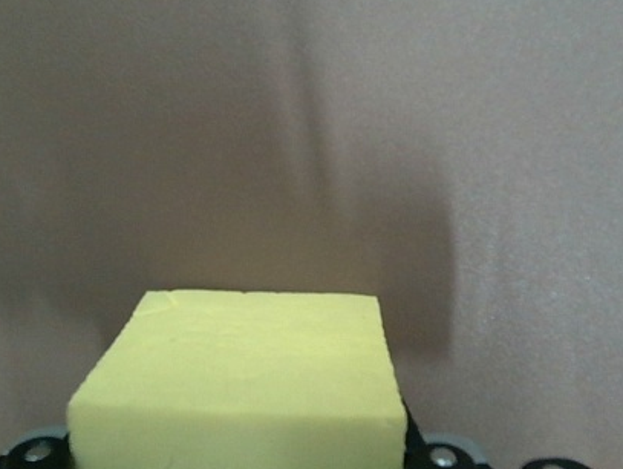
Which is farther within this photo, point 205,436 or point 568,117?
point 568,117

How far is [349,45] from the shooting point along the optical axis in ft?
0.48

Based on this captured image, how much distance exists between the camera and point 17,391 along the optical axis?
0.582 ft

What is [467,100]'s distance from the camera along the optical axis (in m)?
0.15

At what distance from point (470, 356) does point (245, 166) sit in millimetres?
79

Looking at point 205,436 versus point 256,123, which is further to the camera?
point 256,123

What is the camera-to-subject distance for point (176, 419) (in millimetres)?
114

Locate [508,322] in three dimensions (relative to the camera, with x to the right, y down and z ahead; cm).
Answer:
(5.2, 2.3, 16.1)

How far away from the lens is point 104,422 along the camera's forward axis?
11.3 cm

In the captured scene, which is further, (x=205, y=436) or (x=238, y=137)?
(x=238, y=137)

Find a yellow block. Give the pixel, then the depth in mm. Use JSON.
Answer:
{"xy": [234, 422], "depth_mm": 113}

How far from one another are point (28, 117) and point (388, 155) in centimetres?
9.7

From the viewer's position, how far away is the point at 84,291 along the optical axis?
0.17 m

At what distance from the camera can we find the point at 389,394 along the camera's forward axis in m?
0.12

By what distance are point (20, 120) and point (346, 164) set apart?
8.9cm

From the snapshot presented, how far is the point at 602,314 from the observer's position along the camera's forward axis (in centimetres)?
15.9

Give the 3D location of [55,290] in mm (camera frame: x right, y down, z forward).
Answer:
(-73, 16, 169)
